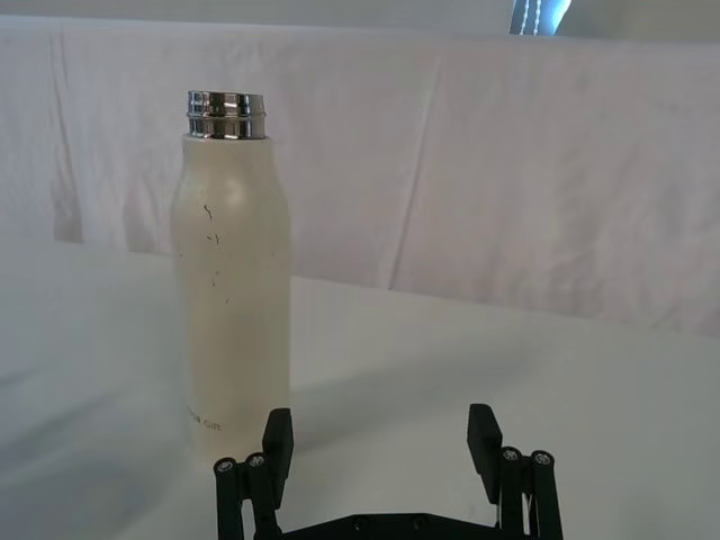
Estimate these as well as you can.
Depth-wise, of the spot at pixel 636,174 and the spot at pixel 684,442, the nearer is the spot at pixel 684,442.
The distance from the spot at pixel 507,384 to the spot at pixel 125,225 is 613 mm.
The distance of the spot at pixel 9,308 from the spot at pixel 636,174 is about 710 mm.
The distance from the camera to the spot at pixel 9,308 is 465 mm.
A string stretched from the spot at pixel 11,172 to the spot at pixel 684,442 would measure 941 mm.
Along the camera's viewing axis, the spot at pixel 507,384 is 394 mm out.
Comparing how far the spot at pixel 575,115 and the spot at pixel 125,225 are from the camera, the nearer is the spot at pixel 575,115.
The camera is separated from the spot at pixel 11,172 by 708 mm.
